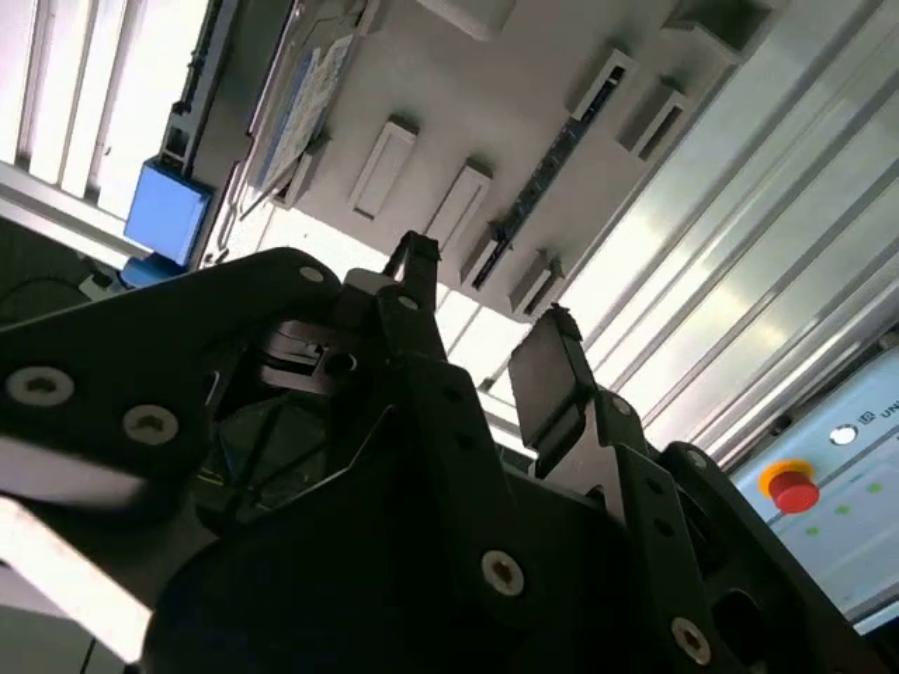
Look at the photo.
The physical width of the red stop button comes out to 2.8 centimeters.
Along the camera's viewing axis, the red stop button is 37.3 centimeters out.
